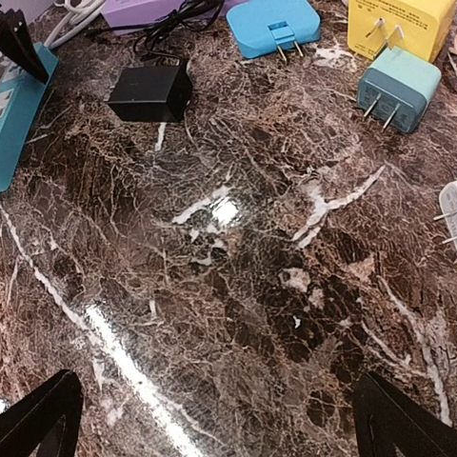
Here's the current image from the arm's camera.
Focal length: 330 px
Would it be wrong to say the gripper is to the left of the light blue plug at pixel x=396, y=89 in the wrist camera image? no
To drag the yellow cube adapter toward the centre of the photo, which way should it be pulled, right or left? left
